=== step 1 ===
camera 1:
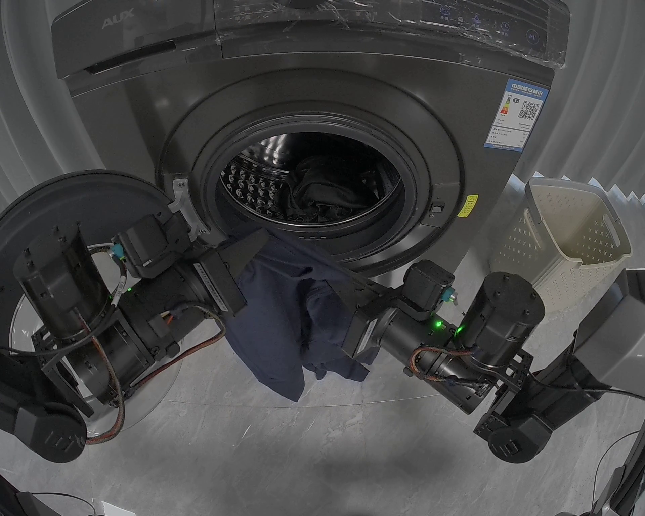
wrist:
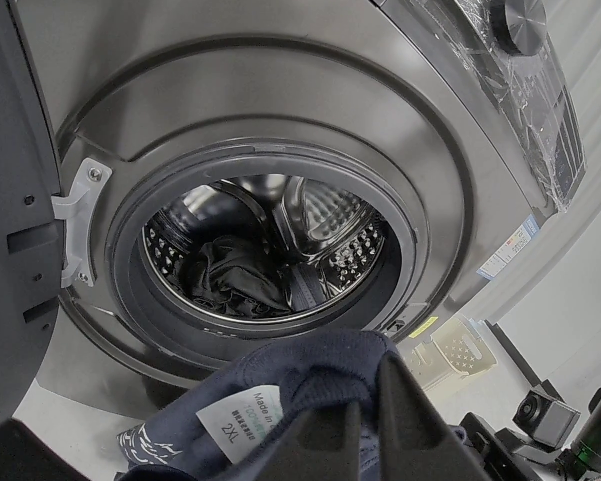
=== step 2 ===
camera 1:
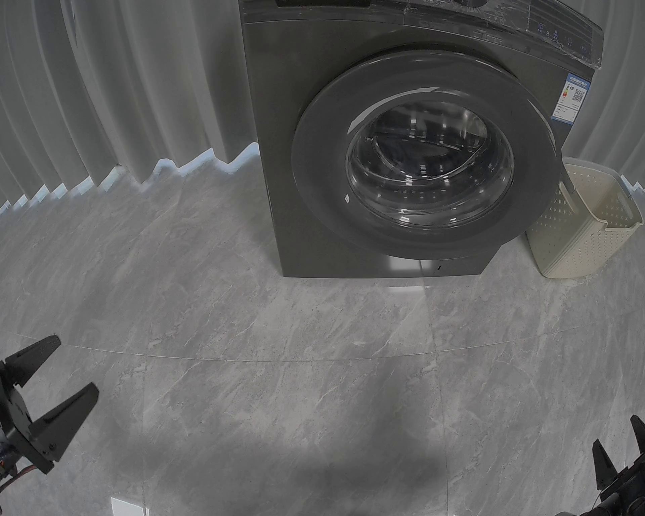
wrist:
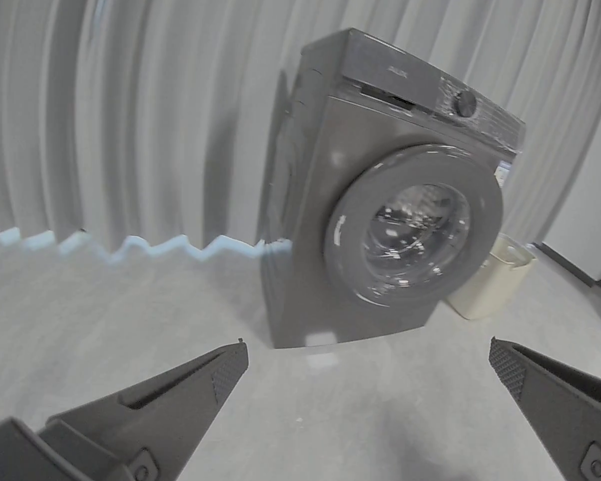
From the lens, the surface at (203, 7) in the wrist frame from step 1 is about eleven centimetres away.
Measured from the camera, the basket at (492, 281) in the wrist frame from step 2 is eighty-seven centimetres away.
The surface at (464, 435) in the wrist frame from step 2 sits fifty-seven centimetres from the camera.
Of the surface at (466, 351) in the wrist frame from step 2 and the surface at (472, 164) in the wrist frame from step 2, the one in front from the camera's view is the surface at (472, 164) in the wrist frame from step 2.
